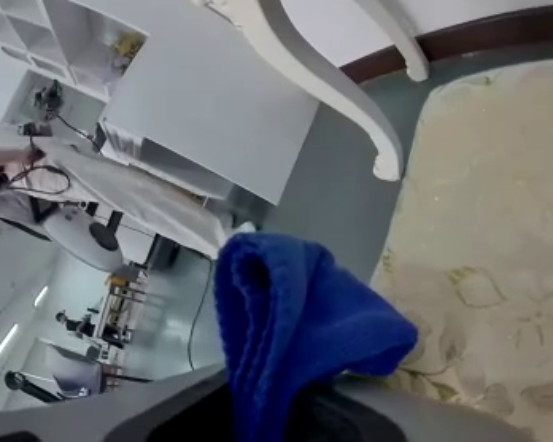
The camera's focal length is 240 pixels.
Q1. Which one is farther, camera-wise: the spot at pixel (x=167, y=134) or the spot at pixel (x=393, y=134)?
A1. the spot at pixel (x=167, y=134)

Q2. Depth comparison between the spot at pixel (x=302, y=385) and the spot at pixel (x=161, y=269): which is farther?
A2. the spot at pixel (x=161, y=269)

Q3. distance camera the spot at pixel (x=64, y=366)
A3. about 105.2 cm

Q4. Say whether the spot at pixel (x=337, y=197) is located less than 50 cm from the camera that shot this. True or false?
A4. false

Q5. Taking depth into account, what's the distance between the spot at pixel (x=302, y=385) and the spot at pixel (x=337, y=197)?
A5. about 75.5 cm

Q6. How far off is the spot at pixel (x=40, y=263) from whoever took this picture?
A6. about 352.6 cm

